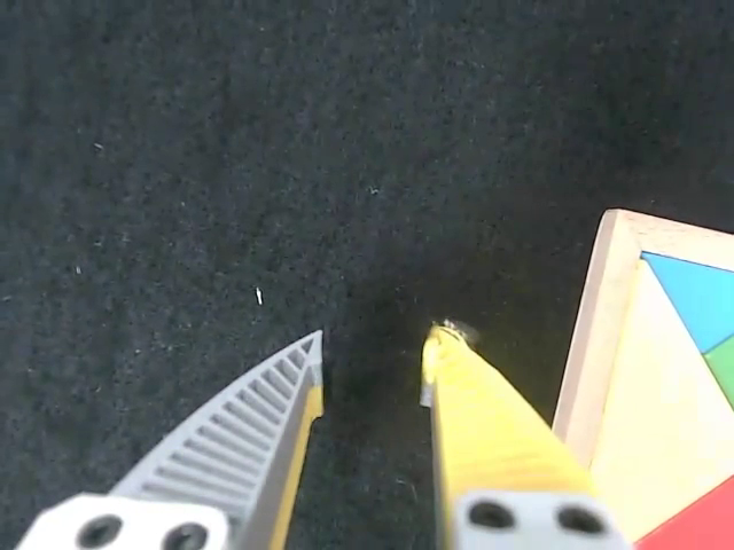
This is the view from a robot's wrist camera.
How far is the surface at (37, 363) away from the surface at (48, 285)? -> 2.1 cm
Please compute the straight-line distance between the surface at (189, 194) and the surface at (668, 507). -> 15.9 cm
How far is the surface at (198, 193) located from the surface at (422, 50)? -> 7.2 cm
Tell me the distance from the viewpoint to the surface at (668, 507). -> 14.7 cm
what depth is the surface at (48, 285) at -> 13.9 cm
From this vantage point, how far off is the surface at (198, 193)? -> 14.0 cm
